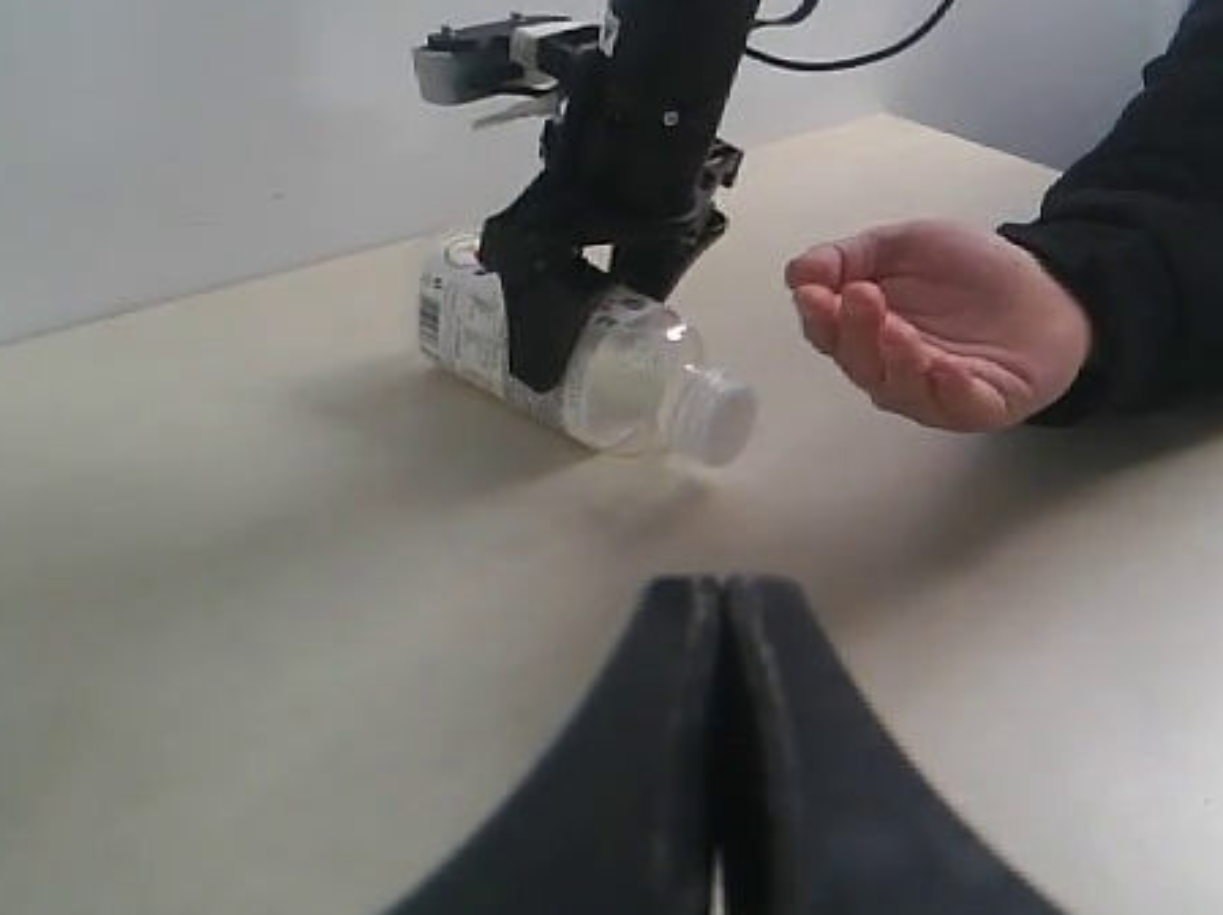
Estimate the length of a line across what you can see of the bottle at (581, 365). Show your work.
True size ≈ 6.4 cm
Endpoints: (559, 427), (610, 289)
Size in the image = √((610 − 559)² + (427 − 289)²) = 147 px
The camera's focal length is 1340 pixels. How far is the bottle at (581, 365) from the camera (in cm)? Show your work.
Depth = focal length × true size / size in the image = 1340 × 6.4 / 147 = 58.3 cm
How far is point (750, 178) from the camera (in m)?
0.923
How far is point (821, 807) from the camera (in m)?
0.080
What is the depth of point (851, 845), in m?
0.076
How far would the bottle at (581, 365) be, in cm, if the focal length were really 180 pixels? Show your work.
Depth = focal length × true size / size in the image = 180 × 6.4 / 147 = 7.8 cm
